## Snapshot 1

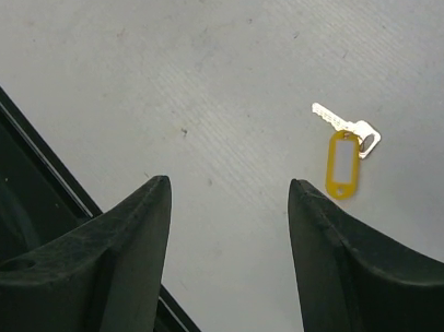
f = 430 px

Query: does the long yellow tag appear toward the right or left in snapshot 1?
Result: Right
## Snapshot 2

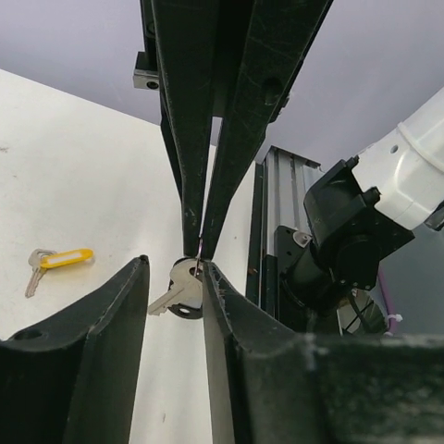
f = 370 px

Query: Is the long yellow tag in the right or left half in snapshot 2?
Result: Left
